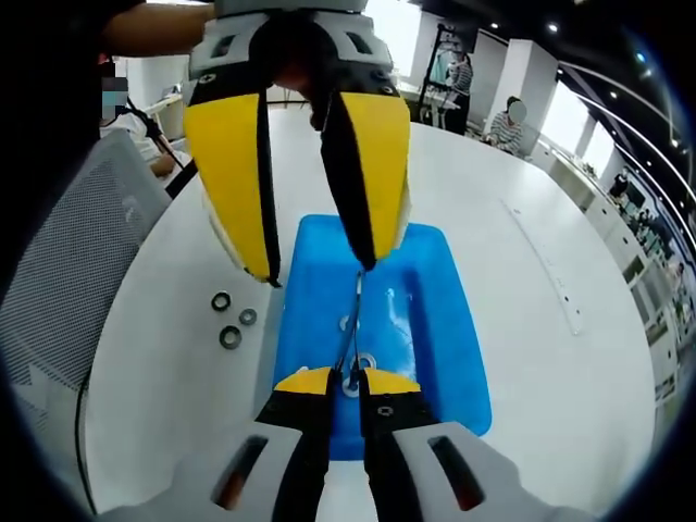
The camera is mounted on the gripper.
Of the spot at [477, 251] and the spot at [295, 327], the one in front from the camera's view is the spot at [295, 327].
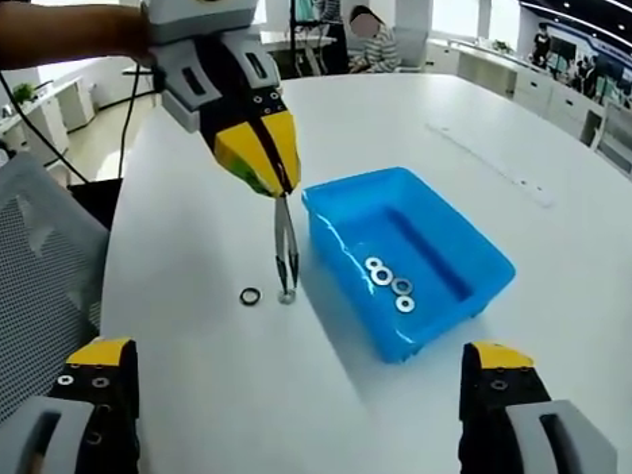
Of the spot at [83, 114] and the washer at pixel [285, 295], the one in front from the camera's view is the washer at pixel [285, 295].
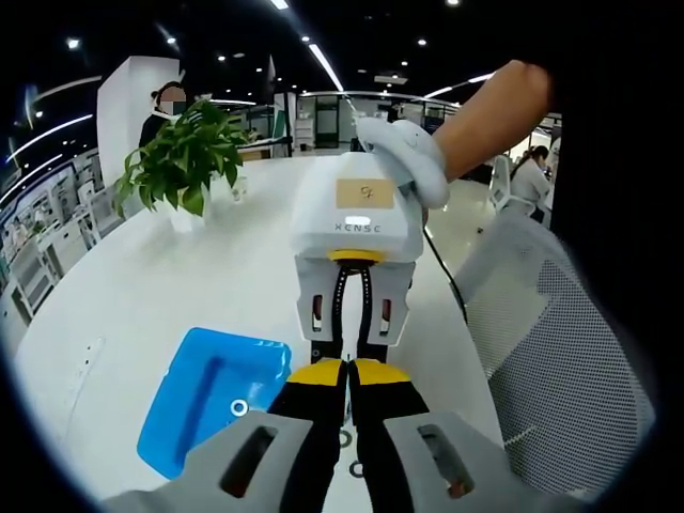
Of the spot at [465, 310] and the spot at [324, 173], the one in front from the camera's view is the spot at [324, 173].
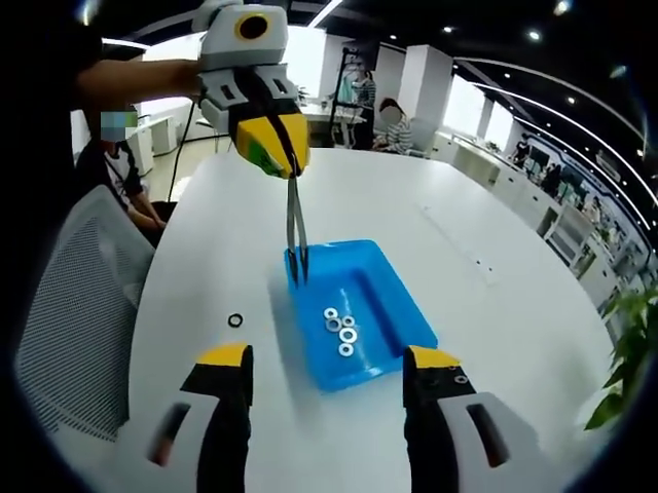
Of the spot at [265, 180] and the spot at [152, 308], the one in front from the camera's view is the spot at [152, 308].
